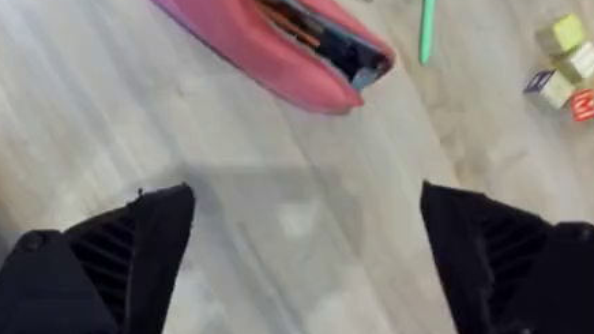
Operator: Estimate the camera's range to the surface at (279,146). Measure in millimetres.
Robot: The camera is 489 mm from the surface at (279,146).
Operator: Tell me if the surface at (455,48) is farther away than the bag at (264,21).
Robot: Yes.
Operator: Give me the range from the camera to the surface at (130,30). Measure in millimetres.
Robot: Around 453 mm.
